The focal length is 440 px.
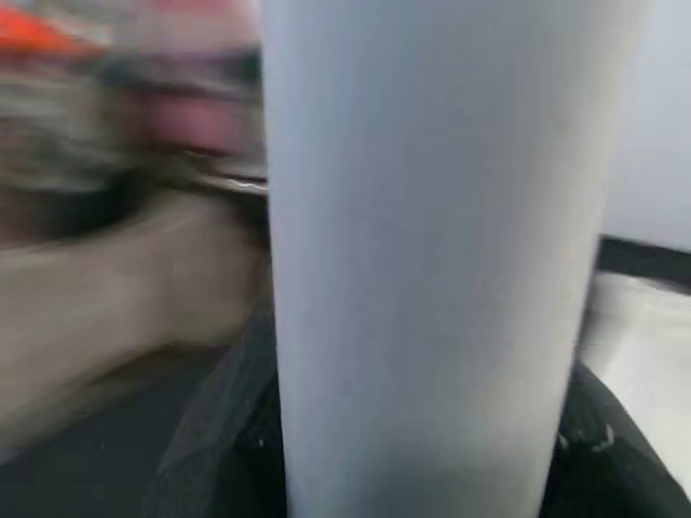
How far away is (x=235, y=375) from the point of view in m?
0.065

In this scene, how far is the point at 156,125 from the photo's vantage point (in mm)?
855

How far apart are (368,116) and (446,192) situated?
12mm

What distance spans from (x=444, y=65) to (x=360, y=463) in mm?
47

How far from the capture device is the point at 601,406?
6.3 cm

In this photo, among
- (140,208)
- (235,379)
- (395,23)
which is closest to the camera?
(395,23)

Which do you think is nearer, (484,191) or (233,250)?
(484,191)

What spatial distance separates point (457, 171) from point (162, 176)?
88.0 cm

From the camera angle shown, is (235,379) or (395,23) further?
(235,379)

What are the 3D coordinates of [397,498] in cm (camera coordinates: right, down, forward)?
(0.7, 3.1, 5.6)

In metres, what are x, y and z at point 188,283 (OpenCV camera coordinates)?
(-0.313, 0.058, 0.872)

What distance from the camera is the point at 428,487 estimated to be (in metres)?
0.055

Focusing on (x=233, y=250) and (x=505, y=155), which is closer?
(x=505, y=155)

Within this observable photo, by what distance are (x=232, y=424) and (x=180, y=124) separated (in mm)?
944

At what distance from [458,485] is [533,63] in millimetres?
50

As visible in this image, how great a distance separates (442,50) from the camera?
43mm

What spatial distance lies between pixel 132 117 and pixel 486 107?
92.9 cm

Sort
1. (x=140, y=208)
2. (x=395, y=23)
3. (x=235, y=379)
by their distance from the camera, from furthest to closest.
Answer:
1. (x=140, y=208)
2. (x=235, y=379)
3. (x=395, y=23)

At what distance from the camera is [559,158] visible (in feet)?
0.156

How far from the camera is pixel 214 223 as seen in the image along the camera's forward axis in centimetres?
88.3

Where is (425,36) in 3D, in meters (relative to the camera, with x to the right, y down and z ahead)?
(0.008, -0.021, 0.042)

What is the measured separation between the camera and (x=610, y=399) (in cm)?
6.5

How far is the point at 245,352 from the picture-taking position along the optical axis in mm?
68
